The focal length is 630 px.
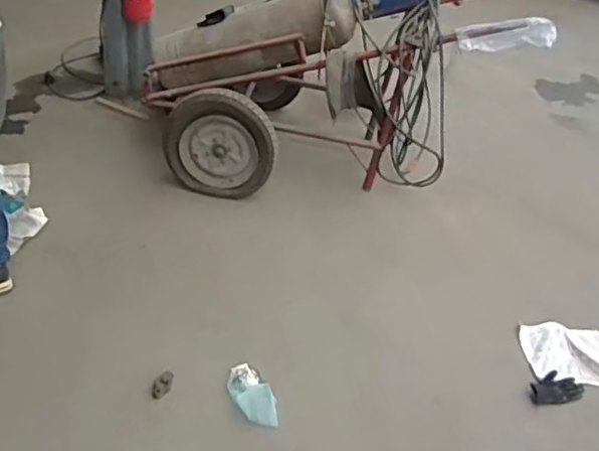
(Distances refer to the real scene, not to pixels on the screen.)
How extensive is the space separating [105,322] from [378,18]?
5.354 feet

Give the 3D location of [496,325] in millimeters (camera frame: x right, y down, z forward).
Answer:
(697, 353, 2219)

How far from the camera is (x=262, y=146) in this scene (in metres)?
2.545

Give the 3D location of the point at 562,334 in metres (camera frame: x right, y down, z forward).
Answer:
(0.947, 0.393, 2.265)

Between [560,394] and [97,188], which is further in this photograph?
[97,188]

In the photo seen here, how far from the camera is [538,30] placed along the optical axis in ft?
7.847

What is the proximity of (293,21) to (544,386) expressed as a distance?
5.323ft

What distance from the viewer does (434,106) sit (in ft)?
8.781

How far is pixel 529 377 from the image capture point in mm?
2098

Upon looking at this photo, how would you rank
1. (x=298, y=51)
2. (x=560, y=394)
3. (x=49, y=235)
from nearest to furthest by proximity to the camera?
(x=560, y=394) → (x=49, y=235) → (x=298, y=51)

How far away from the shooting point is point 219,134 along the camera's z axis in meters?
2.523

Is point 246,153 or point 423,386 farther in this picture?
point 246,153

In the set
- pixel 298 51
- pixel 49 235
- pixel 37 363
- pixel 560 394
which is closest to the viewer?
pixel 37 363

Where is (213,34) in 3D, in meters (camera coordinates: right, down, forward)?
(-0.353, -0.783, 2.585)

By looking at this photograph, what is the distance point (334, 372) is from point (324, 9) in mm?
1418

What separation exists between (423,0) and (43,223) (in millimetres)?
1782

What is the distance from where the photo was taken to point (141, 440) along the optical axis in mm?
1723

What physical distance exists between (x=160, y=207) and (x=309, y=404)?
100.9cm

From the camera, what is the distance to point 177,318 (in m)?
2.017

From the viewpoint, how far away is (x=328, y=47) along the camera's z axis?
8.451 feet

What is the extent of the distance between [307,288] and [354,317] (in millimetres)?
242

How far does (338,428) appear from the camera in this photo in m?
1.797

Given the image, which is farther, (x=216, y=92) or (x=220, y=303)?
(x=216, y=92)
